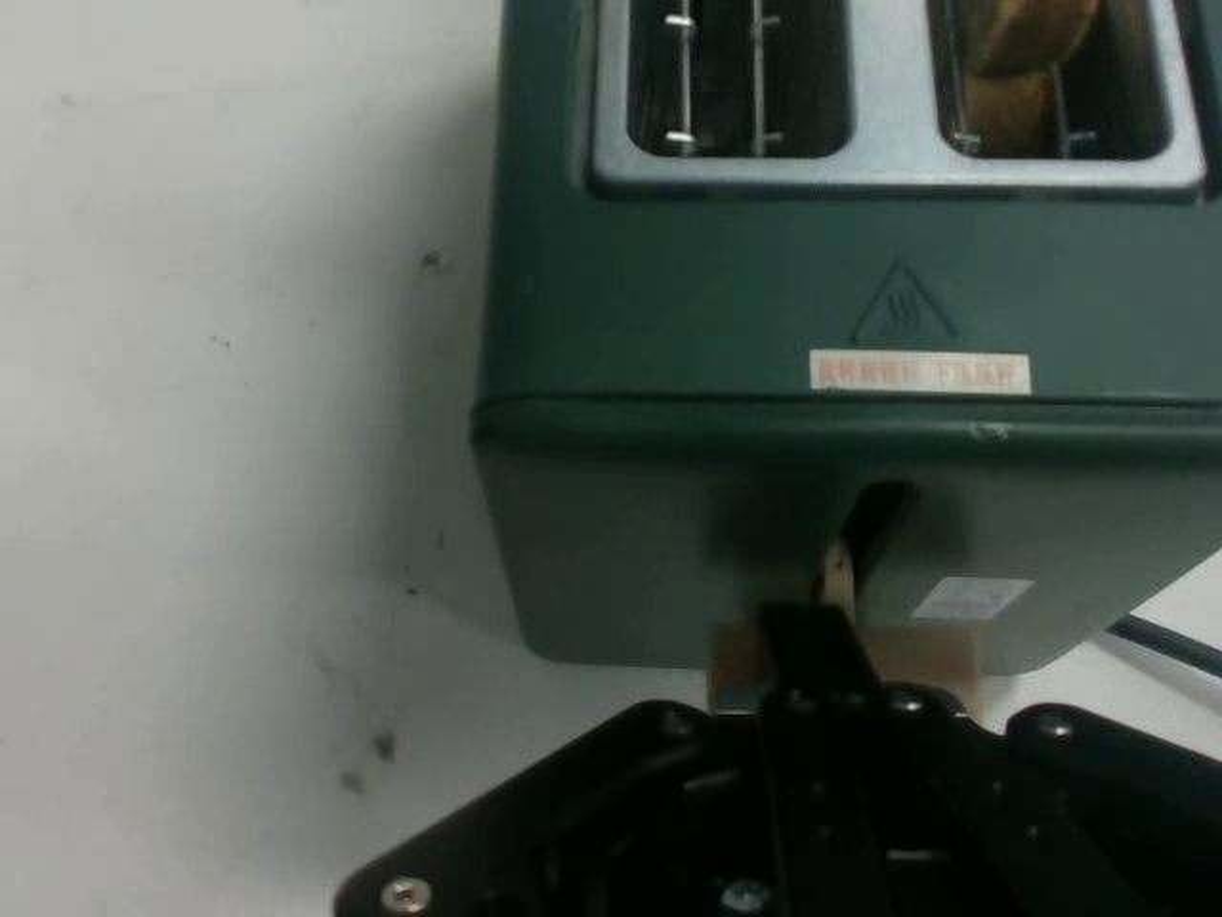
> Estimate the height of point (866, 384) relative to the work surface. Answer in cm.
Approximately 16.2 cm.
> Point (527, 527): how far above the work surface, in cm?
Approximately 12.4 cm.
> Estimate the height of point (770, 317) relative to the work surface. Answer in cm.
Approximately 16.2 cm.
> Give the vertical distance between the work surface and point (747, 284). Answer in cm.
Approximately 16.2 cm.
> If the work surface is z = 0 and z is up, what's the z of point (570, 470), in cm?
Approximately 15.1 cm.
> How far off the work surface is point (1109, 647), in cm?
Approximately 0.0 cm.
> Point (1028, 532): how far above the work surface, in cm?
Approximately 12.8 cm.
